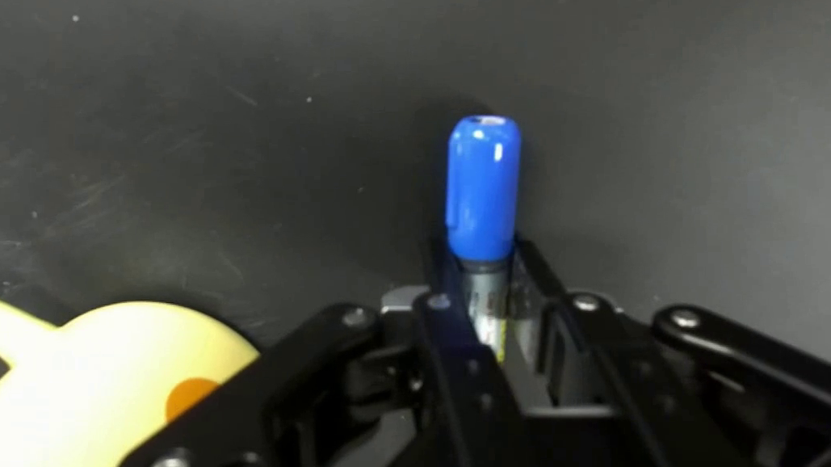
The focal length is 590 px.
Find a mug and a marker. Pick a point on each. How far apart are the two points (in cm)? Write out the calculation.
Mug: at (108, 372), depth ≈ 15.0 cm
Marker: at (485, 134), depth ≈ 14.6 cm
Difference in the image plane ≈ 11.2 cm
Depth difference = 15.0 - 14.6 = 0.4 cm
Total distance = √(difference in the image plane² + depth difference²) = √(11.2² + 0.4²) = 11.2 cm
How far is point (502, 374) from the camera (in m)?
0.096
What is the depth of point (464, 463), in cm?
7.5
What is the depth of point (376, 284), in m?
0.182
